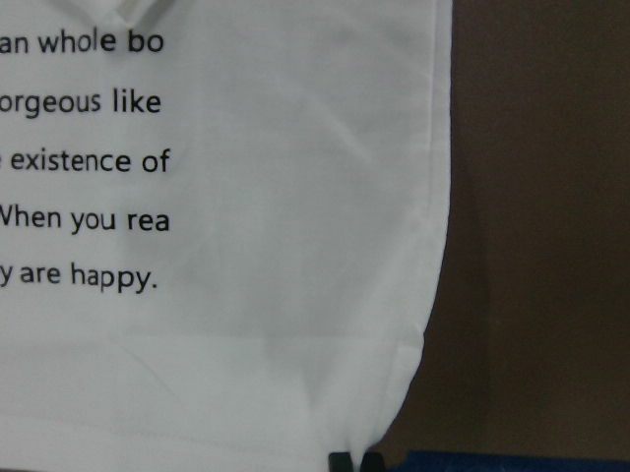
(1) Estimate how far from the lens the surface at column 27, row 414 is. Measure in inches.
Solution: Maybe 7.4in.
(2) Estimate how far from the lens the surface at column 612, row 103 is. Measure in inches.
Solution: Maybe 6.2in.
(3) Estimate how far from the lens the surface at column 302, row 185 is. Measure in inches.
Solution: Maybe 6.7in.
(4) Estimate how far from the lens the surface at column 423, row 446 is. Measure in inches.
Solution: Maybe 6.8in.
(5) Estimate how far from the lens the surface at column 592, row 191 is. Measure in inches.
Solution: Maybe 6.3in.
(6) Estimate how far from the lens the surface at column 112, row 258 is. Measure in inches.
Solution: Maybe 7.0in.
